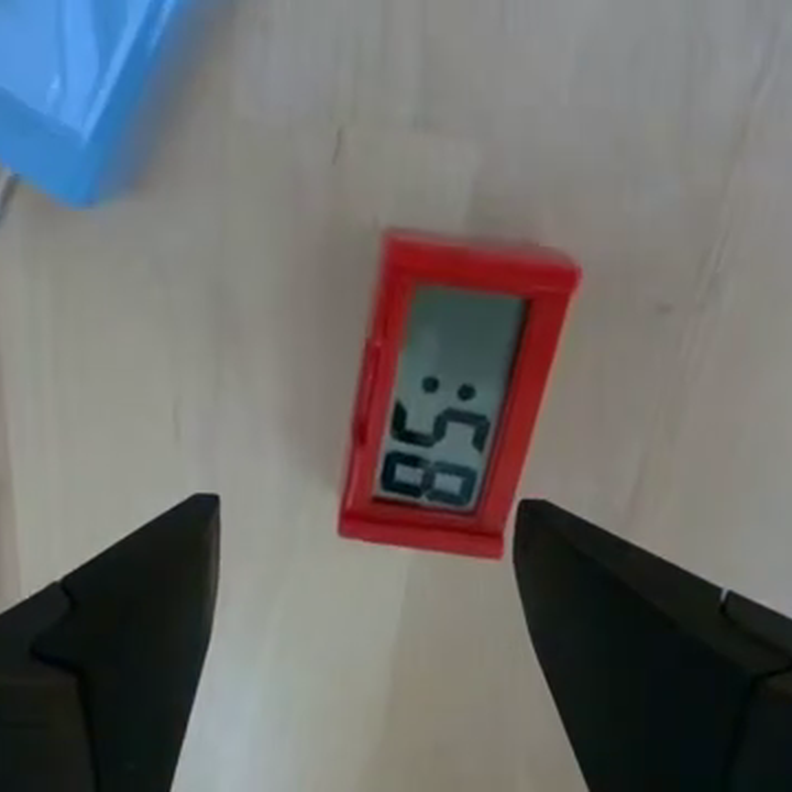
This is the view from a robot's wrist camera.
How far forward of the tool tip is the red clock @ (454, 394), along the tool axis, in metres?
0.034

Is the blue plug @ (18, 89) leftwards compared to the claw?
yes

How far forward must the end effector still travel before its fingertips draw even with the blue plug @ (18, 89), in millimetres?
21

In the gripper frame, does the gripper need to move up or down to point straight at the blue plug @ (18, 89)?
up

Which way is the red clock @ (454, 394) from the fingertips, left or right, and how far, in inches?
right: 0.8

